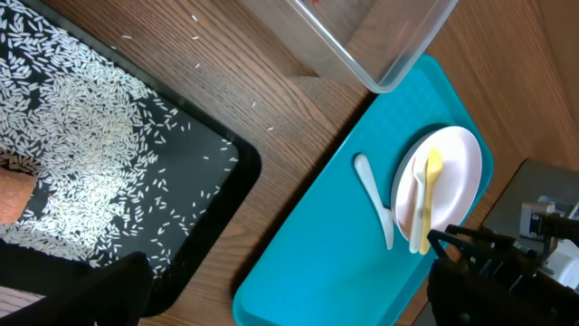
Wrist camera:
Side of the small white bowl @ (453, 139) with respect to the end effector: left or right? right
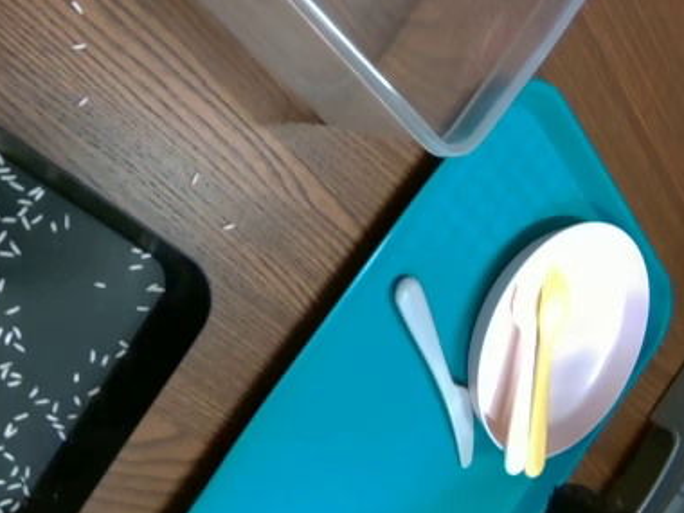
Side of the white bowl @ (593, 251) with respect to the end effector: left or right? right
